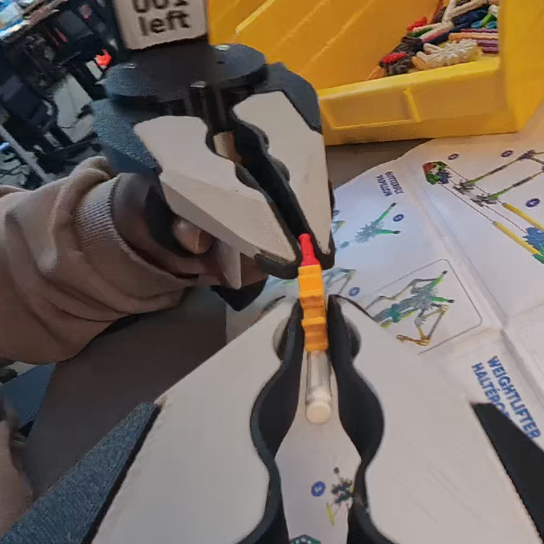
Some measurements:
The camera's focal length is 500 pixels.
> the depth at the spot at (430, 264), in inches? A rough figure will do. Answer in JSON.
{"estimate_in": 11}
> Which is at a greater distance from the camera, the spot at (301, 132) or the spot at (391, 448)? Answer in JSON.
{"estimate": "spot at (301, 132)"}
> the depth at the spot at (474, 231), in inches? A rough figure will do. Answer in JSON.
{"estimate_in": 11}
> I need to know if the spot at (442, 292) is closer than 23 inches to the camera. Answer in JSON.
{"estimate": true}
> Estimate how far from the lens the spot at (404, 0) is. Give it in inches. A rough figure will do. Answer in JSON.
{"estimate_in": 20}
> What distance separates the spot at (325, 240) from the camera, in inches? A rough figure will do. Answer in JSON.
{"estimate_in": 7}
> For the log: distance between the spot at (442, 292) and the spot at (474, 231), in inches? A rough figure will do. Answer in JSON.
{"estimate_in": 2}
